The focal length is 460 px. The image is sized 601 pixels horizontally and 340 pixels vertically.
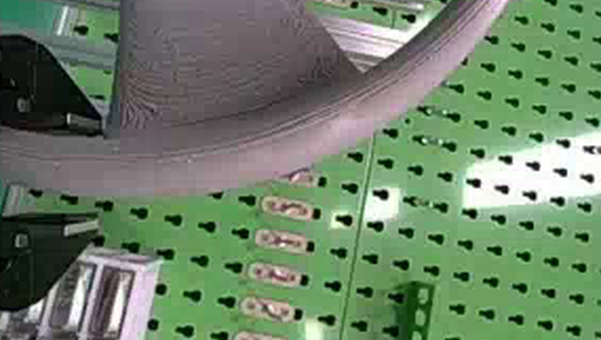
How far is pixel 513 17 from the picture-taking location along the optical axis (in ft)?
2.642

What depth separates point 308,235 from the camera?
688 mm

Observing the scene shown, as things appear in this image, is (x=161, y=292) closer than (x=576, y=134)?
Yes

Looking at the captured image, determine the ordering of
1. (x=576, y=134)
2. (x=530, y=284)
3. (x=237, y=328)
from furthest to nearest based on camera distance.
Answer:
1. (x=576, y=134)
2. (x=530, y=284)
3. (x=237, y=328)

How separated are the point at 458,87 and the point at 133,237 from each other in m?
0.572

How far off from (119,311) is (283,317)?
10.17 inches

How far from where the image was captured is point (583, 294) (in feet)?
2.453

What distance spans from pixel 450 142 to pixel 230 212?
0.370 m

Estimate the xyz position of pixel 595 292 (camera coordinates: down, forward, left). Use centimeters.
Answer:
(20.0, 75.3, -48.0)

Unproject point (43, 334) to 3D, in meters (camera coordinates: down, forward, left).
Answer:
(0.175, 0.467, 0.273)

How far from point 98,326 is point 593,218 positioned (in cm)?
77.0

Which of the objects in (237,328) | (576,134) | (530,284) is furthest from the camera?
(576,134)

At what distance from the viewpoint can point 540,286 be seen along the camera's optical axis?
2.423ft

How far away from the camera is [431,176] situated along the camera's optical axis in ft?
2.411

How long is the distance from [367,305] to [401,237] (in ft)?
0.379

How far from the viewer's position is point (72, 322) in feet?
1.551

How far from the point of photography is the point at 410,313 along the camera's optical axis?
67.8cm

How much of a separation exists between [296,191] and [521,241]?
376mm

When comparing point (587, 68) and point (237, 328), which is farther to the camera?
point (587, 68)

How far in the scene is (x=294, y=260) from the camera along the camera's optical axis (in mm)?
679

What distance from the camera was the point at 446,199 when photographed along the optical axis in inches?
28.84

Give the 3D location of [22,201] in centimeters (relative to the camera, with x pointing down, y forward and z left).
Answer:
(4.5, 62.5, 39.4)
